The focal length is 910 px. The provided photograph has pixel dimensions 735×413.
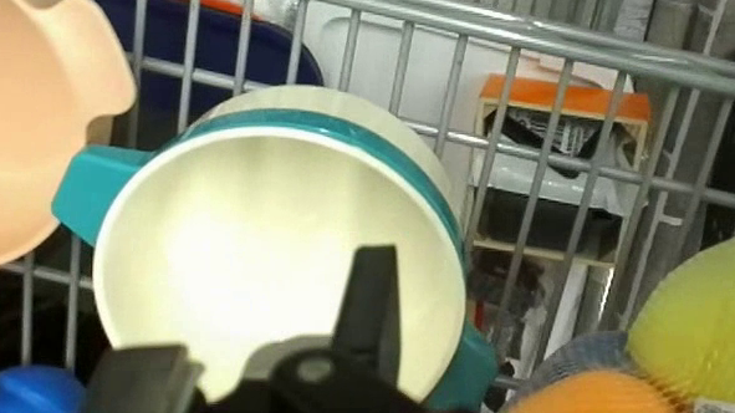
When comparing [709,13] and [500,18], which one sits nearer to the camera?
[500,18]

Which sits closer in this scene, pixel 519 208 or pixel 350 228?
pixel 350 228

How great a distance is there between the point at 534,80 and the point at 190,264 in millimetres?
461

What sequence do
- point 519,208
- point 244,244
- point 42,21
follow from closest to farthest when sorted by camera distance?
point 42,21 < point 244,244 < point 519,208

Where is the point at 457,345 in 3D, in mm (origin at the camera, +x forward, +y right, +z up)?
(318, 31, -48)

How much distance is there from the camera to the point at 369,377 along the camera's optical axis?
0.378 feet

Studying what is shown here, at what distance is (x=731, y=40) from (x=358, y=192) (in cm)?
62.7

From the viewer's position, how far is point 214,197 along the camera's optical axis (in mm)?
334

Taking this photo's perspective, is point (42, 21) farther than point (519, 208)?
No

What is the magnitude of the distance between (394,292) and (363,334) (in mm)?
19

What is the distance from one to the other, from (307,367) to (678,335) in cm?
22.6

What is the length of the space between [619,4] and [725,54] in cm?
11.2

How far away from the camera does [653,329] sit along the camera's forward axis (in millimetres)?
319

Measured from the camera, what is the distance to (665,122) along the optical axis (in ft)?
2.47

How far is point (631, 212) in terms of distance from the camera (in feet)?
2.30

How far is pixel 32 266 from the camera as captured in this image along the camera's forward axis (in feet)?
1.34

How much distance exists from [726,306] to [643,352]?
0.04m

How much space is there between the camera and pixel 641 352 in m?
0.32

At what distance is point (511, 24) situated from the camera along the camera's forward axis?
0.34 meters

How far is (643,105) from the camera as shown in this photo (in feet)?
2.37

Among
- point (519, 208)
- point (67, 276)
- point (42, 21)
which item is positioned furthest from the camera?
point (519, 208)

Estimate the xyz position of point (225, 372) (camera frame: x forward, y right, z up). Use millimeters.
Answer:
(337, -49, -59)

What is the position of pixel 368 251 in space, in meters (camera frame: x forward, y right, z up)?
(0.152, 0.000, -0.007)
